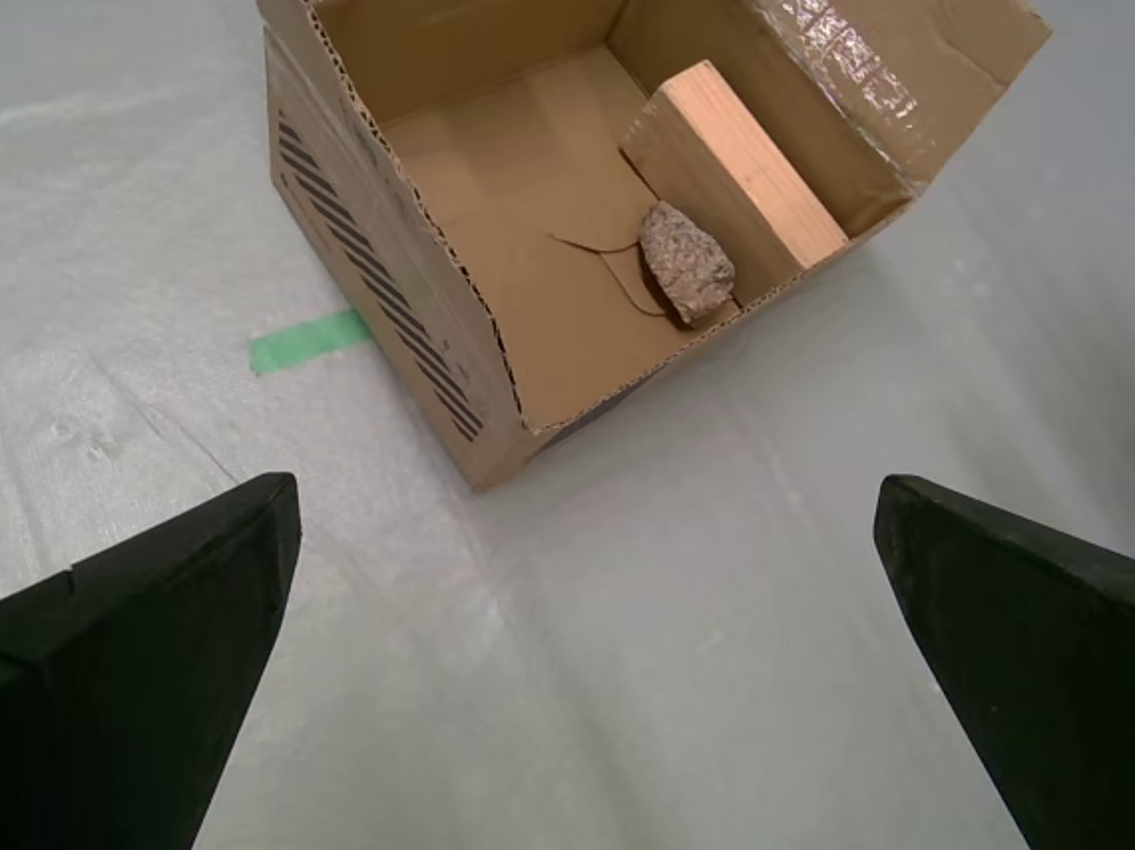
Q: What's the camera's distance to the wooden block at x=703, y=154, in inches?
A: I'd estimate 16 inches.
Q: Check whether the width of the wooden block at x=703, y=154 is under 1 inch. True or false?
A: false
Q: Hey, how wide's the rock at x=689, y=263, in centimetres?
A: 4 centimetres
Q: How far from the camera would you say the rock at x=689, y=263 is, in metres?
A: 0.43 metres.
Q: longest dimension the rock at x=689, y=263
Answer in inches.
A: close to 3 inches
